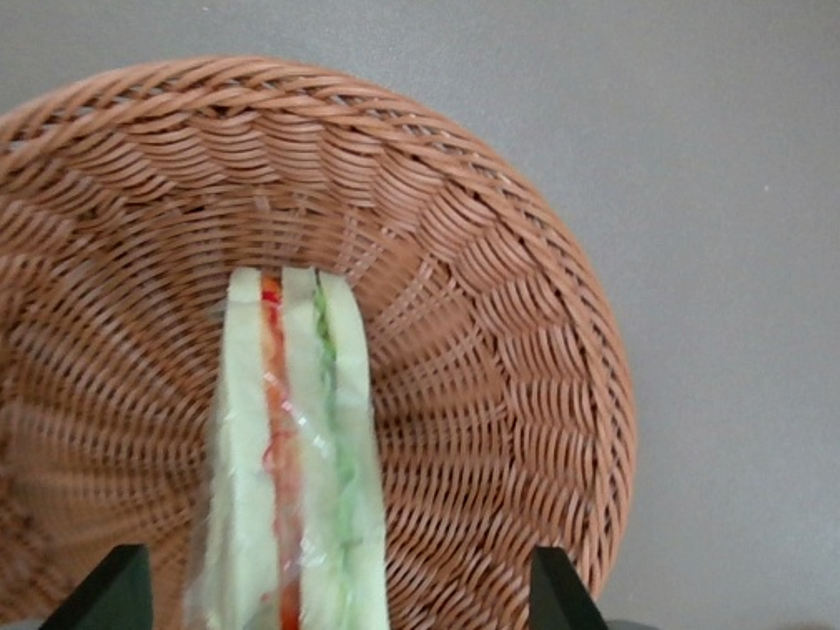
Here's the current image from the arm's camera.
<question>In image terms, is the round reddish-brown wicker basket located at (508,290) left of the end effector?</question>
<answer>Nope.</answer>
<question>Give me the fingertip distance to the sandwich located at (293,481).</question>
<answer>I estimate 3.9 cm.</answer>
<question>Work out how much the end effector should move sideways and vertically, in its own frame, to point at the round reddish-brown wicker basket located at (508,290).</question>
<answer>You'd move 5.7 cm right and 6.0 cm up.</answer>
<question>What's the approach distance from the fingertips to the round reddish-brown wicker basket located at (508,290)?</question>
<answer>9.7 cm along the approach axis.</answer>
